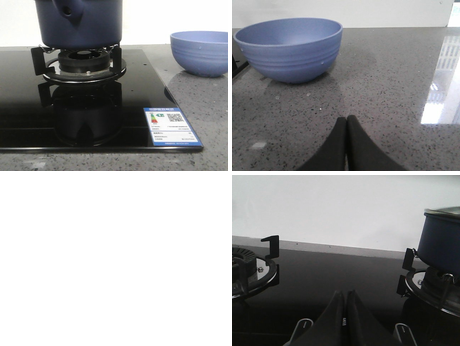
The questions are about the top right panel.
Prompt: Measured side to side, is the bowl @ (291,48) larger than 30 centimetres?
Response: no

